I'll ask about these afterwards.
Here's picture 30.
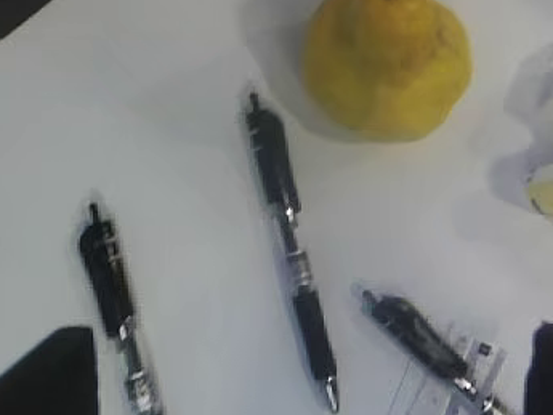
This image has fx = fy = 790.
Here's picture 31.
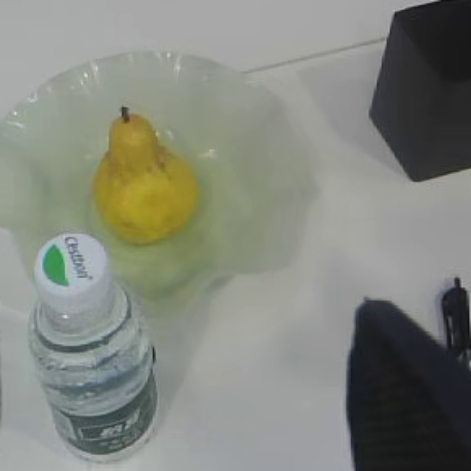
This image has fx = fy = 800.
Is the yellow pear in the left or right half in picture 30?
right
